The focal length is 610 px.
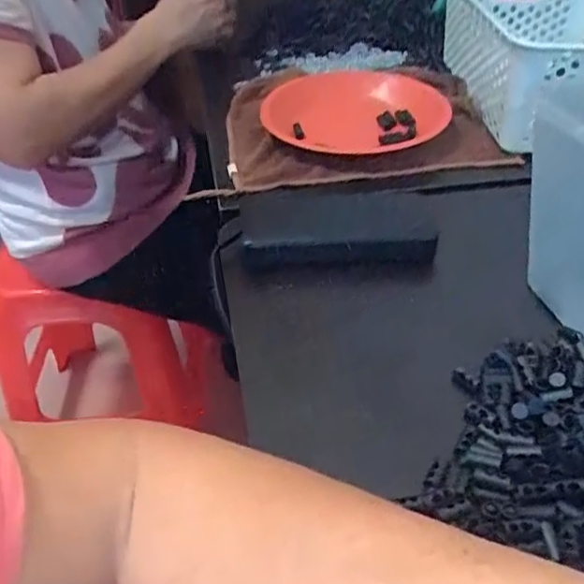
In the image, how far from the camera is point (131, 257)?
879 millimetres

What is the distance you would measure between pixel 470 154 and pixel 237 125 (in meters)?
0.25

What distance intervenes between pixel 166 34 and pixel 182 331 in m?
0.45

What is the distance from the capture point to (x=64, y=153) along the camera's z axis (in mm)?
782

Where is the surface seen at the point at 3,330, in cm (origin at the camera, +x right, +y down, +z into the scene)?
(-47.9, 6.4, 101.1)

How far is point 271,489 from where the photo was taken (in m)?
0.26

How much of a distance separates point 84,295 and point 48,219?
132 millimetres

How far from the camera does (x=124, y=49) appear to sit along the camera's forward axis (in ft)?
2.53

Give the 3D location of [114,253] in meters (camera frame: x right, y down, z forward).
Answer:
(-0.260, -0.057, 0.895)

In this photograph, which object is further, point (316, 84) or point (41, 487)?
point (316, 84)

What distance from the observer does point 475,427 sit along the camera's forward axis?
1.152 ft

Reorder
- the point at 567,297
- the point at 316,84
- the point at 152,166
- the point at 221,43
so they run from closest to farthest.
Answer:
1. the point at 567,297
2. the point at 316,84
3. the point at 221,43
4. the point at 152,166

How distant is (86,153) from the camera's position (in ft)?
2.62

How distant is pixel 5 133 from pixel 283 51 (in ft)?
1.27

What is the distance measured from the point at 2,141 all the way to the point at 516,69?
2.041ft

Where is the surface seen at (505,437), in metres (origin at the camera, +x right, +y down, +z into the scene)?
(0.119, 0.081, 0.338)

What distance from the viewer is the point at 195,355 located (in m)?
1.03

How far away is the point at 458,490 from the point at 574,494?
5.6 centimetres

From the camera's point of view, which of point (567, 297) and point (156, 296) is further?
point (156, 296)

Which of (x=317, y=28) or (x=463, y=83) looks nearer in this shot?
(x=463, y=83)

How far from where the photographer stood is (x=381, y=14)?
91.4cm

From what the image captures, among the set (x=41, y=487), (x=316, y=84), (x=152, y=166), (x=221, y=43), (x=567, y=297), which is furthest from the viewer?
(x=152, y=166)

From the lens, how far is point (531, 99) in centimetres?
57.6
